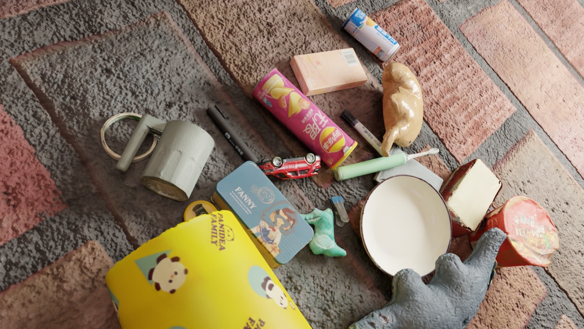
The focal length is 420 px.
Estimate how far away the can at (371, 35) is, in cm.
95.8
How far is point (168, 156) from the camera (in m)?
0.618
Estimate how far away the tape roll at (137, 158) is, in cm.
68.4
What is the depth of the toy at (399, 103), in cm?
85.7
